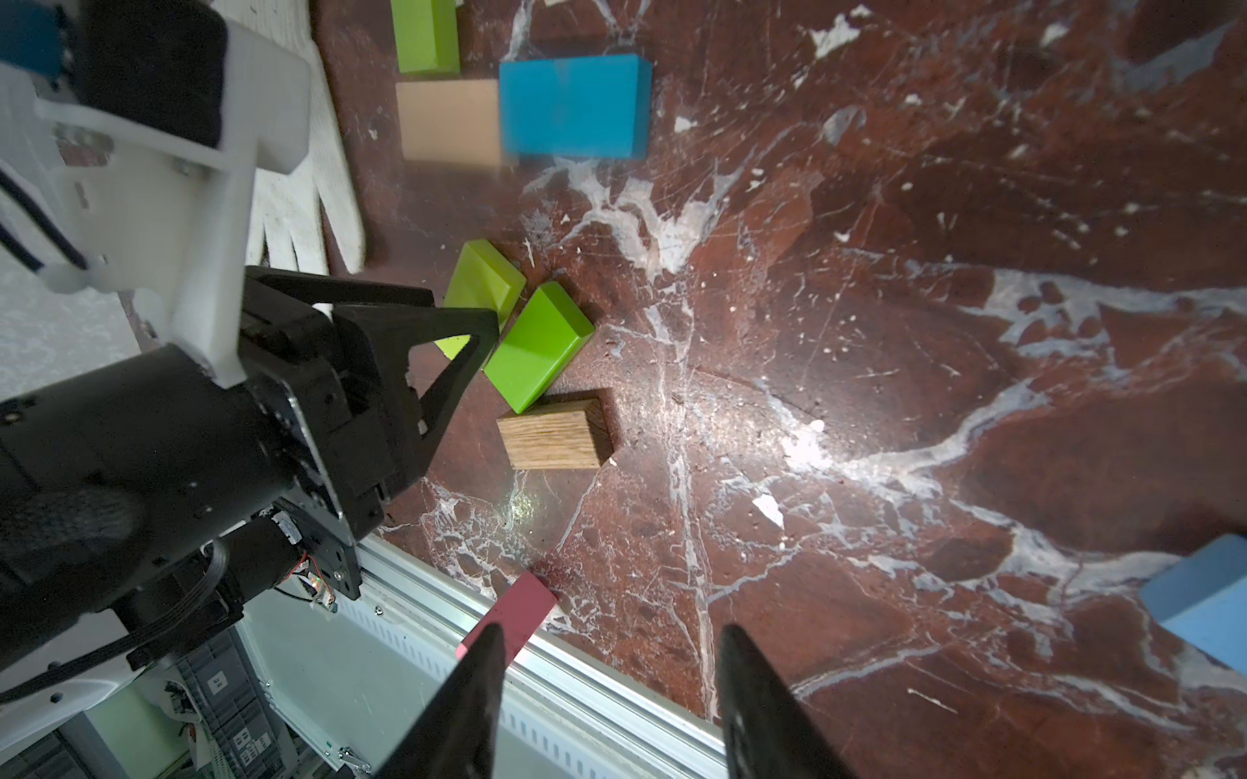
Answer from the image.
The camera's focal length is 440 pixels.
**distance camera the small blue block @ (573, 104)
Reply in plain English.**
Relative to the camera, the small blue block @ (573, 104) sits at a depth of 16.2 cm.

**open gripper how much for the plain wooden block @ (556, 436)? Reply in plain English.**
A gripper closing on the plain wooden block @ (556, 436) needs an opening of about 3.3 cm.

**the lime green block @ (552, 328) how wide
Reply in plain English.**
Edge to edge, the lime green block @ (552, 328) spans 3.2 cm.

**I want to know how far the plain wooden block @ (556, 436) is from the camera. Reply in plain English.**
The image puts the plain wooden block @ (556, 436) at a depth of 22.1 cm.

